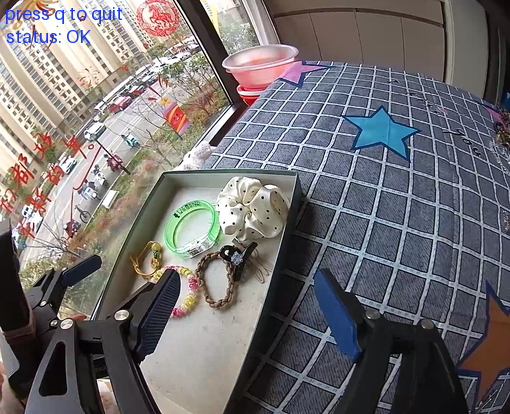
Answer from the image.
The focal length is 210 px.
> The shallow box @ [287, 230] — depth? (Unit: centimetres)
19.7 cm
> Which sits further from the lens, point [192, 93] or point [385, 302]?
Point [192, 93]
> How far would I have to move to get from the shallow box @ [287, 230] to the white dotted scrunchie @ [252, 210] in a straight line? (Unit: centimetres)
3.8 cm
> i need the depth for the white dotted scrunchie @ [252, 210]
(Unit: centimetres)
19.6 cm
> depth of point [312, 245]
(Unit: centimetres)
20.7 cm
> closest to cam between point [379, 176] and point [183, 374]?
Point [183, 374]
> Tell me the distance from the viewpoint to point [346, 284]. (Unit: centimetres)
17.4 cm
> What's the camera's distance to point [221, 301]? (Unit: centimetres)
19.2 cm
